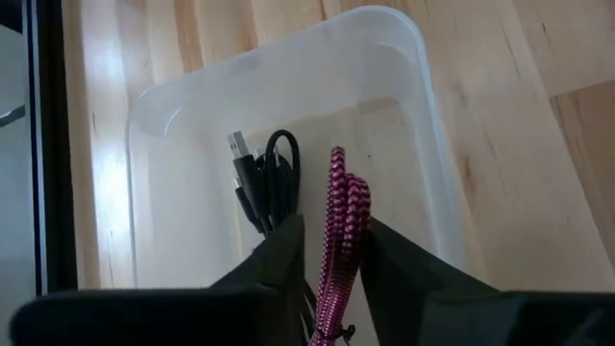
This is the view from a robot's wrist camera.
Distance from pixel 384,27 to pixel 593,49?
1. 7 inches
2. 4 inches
2
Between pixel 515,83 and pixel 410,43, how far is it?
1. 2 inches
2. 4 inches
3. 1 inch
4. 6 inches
1
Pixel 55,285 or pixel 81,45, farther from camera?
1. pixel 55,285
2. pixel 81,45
2
